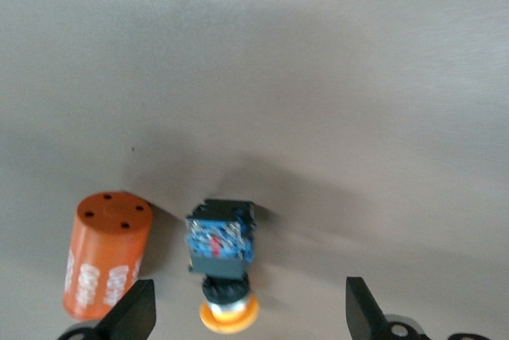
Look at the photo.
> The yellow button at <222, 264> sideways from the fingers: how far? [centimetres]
2.0cm left
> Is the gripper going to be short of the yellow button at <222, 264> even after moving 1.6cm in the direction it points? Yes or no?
Yes
